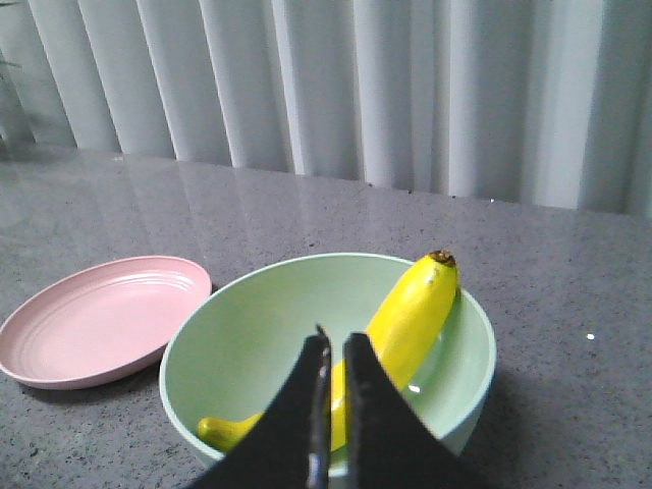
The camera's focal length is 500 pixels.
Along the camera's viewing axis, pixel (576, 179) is 613 mm out.
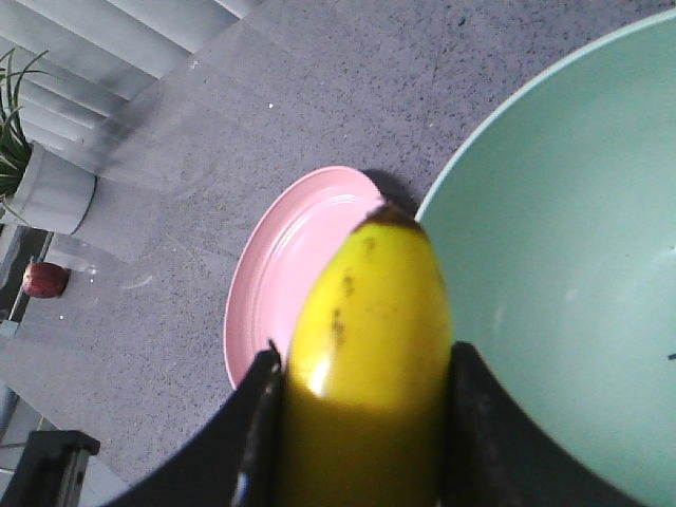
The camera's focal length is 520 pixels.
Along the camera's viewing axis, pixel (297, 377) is 98 mm out.
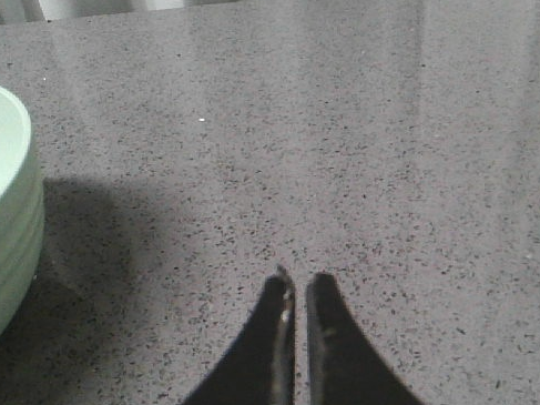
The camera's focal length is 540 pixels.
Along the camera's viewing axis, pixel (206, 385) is 78 mm out.
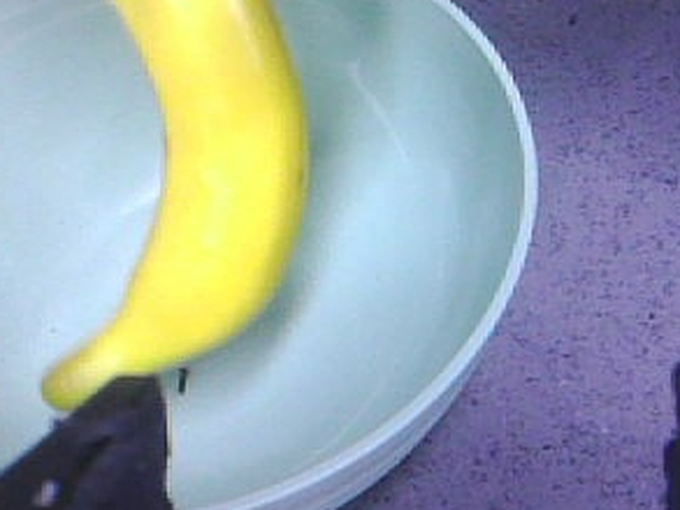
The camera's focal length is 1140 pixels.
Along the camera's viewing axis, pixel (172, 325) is 286 mm out.
